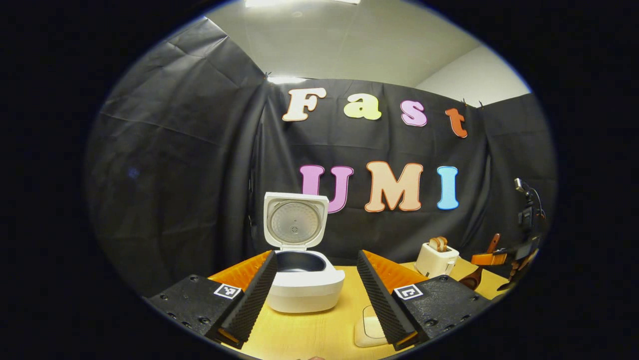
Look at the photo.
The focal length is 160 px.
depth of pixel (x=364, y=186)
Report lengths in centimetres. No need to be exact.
Around 81 cm.

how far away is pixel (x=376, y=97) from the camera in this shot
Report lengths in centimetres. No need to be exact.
Around 84 cm.

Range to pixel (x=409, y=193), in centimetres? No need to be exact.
Around 76 cm.

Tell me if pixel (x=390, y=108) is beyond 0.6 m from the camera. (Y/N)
Y.

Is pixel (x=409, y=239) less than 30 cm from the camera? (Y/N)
N.

